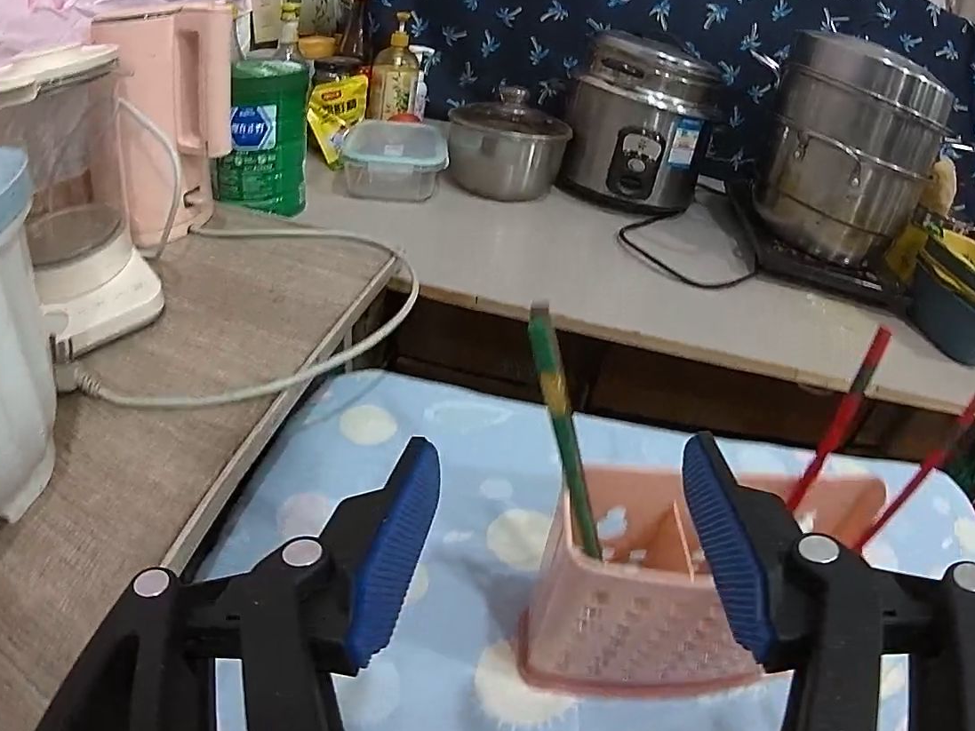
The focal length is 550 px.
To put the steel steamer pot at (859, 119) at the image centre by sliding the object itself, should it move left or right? Left.
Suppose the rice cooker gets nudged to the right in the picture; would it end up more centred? No.
